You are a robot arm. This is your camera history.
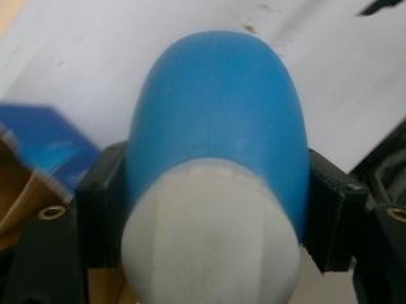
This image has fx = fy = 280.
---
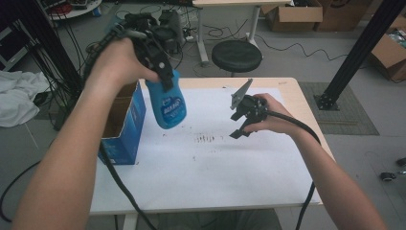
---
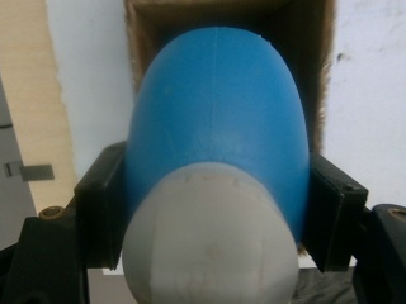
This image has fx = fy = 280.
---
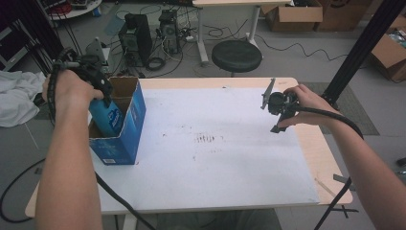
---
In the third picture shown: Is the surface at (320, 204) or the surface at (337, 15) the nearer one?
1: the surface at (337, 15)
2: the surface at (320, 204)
2: the surface at (320, 204)
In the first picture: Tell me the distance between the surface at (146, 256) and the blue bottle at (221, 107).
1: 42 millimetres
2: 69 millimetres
1: 42 millimetres
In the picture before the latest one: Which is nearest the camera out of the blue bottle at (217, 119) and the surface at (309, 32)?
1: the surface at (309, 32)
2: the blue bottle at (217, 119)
2: the blue bottle at (217, 119)
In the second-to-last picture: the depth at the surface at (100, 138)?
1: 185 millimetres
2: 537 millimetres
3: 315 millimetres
3: 315 millimetres
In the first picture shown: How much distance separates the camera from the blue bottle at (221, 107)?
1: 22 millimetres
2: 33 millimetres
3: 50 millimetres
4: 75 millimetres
4: 75 millimetres
